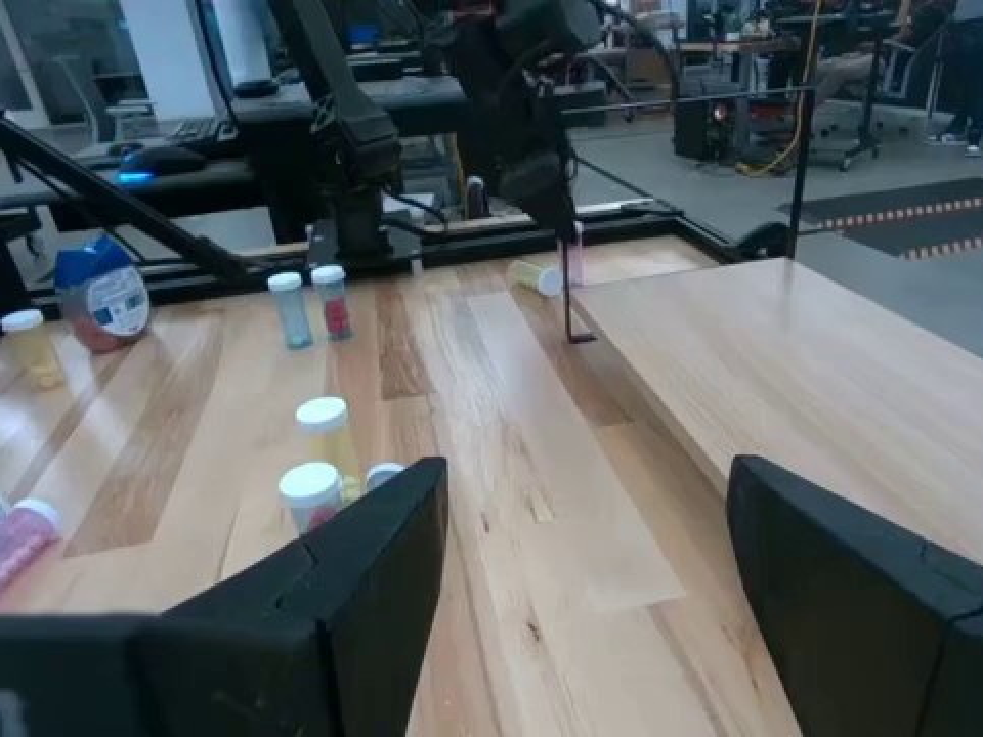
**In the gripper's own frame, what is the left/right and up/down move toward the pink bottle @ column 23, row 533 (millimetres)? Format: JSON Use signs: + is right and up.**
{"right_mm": -286, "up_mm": -151}

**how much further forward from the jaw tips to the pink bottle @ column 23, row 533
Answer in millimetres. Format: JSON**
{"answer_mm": 204}

